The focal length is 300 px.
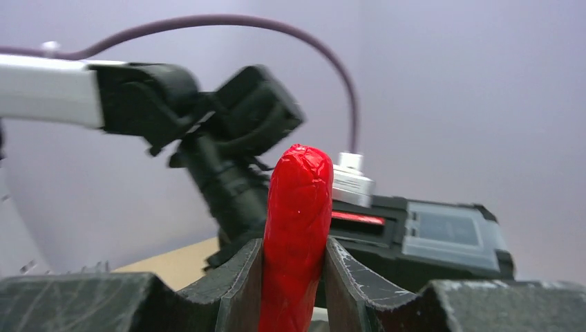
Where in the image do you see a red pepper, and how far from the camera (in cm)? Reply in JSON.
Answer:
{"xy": [297, 200], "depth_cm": 12.0}

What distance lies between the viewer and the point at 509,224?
1.920ft

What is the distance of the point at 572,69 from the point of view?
0.453 meters

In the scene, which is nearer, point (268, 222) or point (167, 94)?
point (268, 222)

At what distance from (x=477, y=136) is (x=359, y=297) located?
25.30 inches

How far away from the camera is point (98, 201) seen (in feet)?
2.155

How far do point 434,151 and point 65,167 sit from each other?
2.642 ft

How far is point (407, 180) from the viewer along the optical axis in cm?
80.0

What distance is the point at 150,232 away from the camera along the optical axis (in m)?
0.731

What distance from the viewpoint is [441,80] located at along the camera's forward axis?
25.48 inches

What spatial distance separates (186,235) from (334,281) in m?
0.745

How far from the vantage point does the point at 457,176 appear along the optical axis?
0.665m

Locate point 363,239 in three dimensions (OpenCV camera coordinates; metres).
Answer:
(0.086, 0.093, 0.398)

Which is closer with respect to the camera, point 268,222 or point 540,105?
point 268,222

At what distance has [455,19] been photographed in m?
0.590

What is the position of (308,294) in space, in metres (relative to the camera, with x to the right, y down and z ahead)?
(0.004, 0.053, 0.127)

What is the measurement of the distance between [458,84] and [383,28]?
0.257 meters

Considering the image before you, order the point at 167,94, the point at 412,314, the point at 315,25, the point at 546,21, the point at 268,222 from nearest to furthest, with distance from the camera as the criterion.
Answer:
the point at 412,314, the point at 268,222, the point at 167,94, the point at 546,21, the point at 315,25
